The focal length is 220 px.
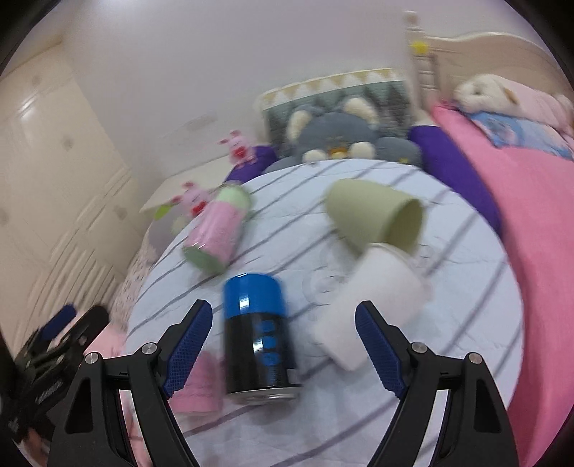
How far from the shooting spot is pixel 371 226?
18.9 cm

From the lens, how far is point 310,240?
0.943 feet

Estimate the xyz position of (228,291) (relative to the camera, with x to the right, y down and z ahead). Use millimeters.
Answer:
(-51, 43, 200)

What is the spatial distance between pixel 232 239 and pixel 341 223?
0.500ft

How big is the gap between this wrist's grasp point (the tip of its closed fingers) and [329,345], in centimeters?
4.9

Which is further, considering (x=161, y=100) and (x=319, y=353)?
(x=161, y=100)

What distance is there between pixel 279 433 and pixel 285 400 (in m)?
0.034

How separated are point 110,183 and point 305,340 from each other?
6.730ft

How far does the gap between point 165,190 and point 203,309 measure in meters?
1.662

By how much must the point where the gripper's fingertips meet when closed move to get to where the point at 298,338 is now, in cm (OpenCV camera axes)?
(1.5, 5.6, 7.8)

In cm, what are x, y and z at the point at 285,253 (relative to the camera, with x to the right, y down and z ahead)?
(0.4, 1.0, 28.8)

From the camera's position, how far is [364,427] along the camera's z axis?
12.7cm

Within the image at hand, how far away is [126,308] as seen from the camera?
3.402 feet

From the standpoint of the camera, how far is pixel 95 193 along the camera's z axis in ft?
4.307

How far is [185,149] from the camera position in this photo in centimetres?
140.5

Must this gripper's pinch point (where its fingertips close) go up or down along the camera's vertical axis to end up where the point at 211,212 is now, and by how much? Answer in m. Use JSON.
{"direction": "up", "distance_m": 0.084}

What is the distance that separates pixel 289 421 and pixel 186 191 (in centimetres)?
64.7

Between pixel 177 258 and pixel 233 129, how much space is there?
113.1 centimetres

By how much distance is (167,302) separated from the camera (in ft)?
0.996

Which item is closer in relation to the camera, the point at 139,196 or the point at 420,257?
the point at 420,257

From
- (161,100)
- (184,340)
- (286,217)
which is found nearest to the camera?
(184,340)

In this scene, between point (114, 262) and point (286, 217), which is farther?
point (114, 262)

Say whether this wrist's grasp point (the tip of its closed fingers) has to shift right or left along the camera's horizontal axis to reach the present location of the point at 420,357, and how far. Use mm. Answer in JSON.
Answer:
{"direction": "right", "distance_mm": 52}

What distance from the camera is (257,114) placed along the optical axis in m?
0.945

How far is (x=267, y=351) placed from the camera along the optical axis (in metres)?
0.154

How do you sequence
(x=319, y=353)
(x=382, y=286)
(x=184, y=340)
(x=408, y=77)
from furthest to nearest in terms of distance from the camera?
1. (x=408, y=77)
2. (x=319, y=353)
3. (x=382, y=286)
4. (x=184, y=340)

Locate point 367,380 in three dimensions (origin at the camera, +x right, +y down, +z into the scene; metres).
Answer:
(0.073, 0.116, 0.155)
